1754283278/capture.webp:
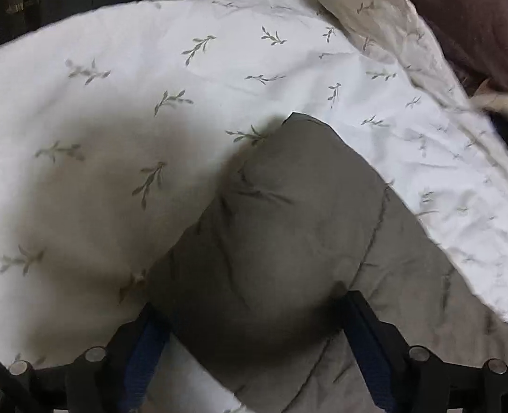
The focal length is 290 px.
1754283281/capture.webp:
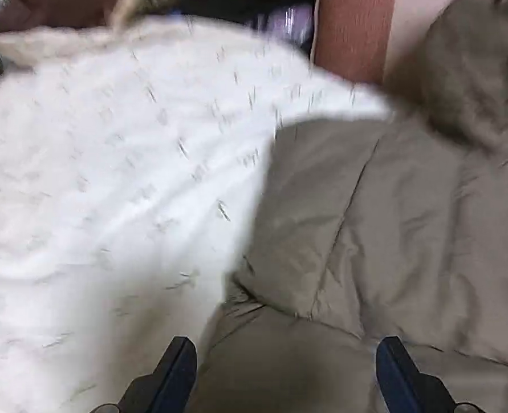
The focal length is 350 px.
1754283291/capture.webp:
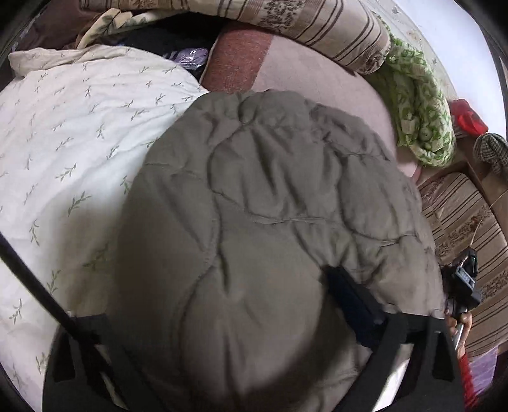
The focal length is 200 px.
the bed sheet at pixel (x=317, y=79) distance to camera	0.328 metres
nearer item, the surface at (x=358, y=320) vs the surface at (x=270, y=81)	The surface at (x=358, y=320)
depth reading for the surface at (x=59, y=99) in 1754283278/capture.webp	0.103 metres
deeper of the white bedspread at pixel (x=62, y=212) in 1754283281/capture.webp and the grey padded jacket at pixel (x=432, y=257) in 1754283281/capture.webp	The white bedspread
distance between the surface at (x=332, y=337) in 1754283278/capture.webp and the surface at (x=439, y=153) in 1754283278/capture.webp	0.184 metres
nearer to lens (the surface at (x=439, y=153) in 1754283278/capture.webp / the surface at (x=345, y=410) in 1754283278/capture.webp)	The surface at (x=345, y=410) in 1754283278/capture.webp
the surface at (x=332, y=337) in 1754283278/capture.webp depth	0.104 metres
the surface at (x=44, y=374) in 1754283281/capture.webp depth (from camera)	0.193 metres
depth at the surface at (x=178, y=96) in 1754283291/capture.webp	0.261 metres
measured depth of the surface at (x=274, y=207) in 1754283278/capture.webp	0.105 metres
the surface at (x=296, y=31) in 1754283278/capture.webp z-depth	0.188 metres
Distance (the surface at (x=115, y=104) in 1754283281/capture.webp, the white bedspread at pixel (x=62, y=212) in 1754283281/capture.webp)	0.160 metres
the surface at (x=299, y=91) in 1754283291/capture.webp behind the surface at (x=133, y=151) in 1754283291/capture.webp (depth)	0.161 metres
